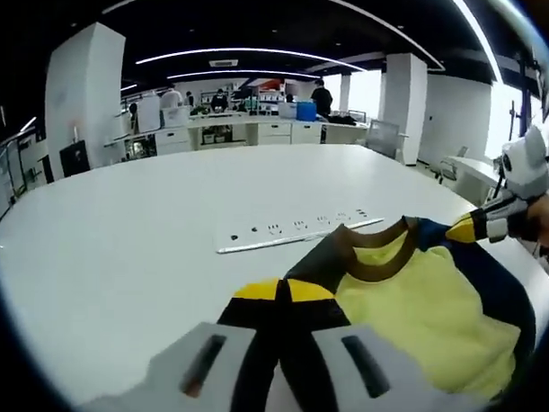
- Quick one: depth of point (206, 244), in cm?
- Point (206, 244) sits about 25.2 centimetres away.
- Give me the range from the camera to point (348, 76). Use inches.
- I'd estimate 196.7 inches.
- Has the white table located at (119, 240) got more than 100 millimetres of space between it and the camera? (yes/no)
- yes
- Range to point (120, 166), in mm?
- It's roughly 579 millimetres from the lens.
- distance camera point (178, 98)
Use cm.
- 318.6 centimetres from the camera.
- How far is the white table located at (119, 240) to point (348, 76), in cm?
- Roughly 705.9 centimetres in a straight line.
